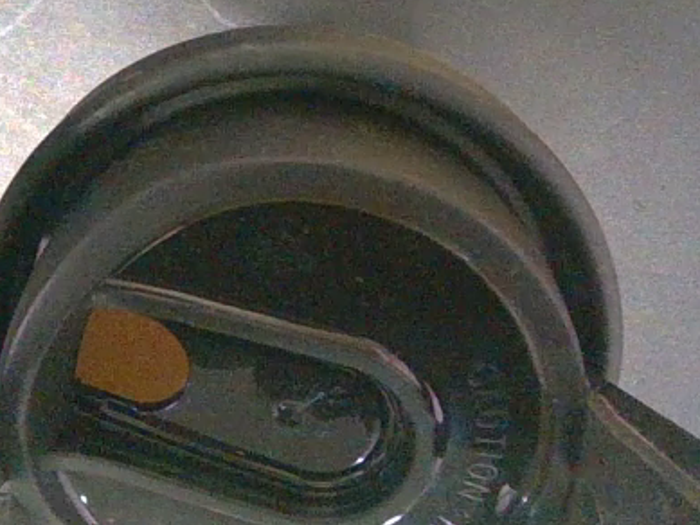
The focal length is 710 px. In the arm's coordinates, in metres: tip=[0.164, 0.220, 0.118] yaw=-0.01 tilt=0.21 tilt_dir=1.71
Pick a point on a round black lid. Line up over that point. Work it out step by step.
Round black lid: pixel (297, 324)
Going straight down, the gripper lands at: (292, 408)
Gap right in the image ≈ 0.001 m
Gap up in the image ≈ 0.018 m
Image right, in the arm's axes = (cos(yaw), sin(yaw)) = (cos(-0.01), sin(-0.01)) = (1.000, -0.010)
Image up, in the arm's axes = (-sin(yaw), cos(yaw)) = (0.010, 1.000)
Move = gap right · image right + gap up · image up = 0.001 · (1.000, -0.010) + 0.018 · (0.010, 1.000) = (0.001, 0.018) m
New position = tip + move = (0.164, 0.220) + (0.001, 0.018) = (0.165, 0.238) m
Length of the move = √(0.001² + 0.018²) = 0.018 m
Lined up before moving (within 0.02 m)? 0.018 < 0.02, so yes
